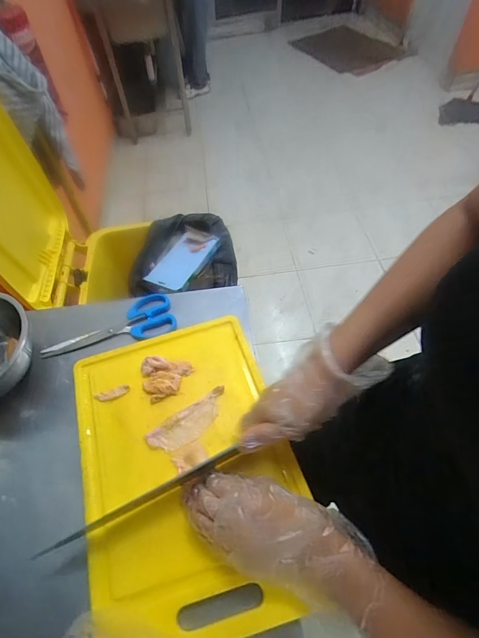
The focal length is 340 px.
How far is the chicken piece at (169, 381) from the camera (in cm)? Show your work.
Endpoints: (140, 370), (193, 370)
Actual size ≈ 7.0 cm
Size in pixels = 193 - 140 = 53 px
Distance = focal length * actual size / size in pixels = 340 * 7.0 / 53 = 44.9 cm
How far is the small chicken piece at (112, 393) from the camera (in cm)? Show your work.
Endpoints: (96, 400), (130, 388)
Actual size ≈ 4.7 cm
Size in pixels = sqrt((130 - 96)^2 + (400 - 388)^2) = 36 px
Distance = focal length * actual size / size in pixels = 340 * 4.7 / 36 = 44.4 cm
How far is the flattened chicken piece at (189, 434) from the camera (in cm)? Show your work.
Endpoints: (145, 441), (224, 389)
Actual size ≈ 11.6 cm
Size in pixels = sqrt((224 - 145)^2 + (441 - 389)^2) = 95 px
Distance = focal length * actual size / size in pixels = 340 * 11.6 / 95 = 41.5 cm
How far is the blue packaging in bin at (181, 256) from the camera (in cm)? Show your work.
Endpoints: (207, 233), (158, 288)
Actual size ≈ 20.0 cm
Size in pixels = sqrt((207 - 158)^2 + (288 - 233)^2) = 74 px
Distance = focal length * actual size / size in pixels = 340 * 20.0 / 74 = 91.9 cm
